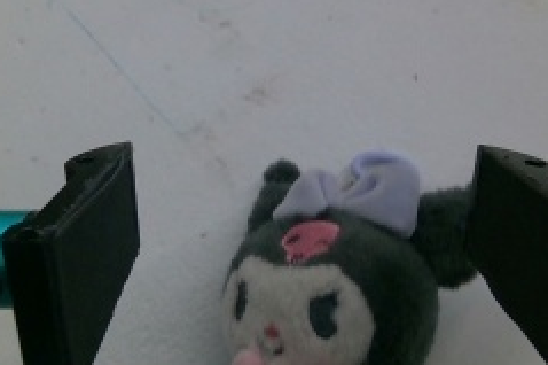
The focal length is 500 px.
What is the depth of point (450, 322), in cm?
17.5
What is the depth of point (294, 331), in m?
0.132
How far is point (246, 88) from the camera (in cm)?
24.7
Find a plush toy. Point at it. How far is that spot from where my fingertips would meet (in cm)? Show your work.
Where the fingertips would meet: at (297, 184), depth ≈ 11.4 cm
Plush toy: at (349, 251), depth ≈ 13.8 cm
Forward = object depth − fingertip depth = 13.8 − 11.4 = 2.4 cm
Right of the fingertips ≈ 1.7 cm
Down from the fingertips ≈ 2.0 cm
Distance = √(forward² + right² + down²) = √(2.4² + 1.7² + 2.0²) = 3.6 cm
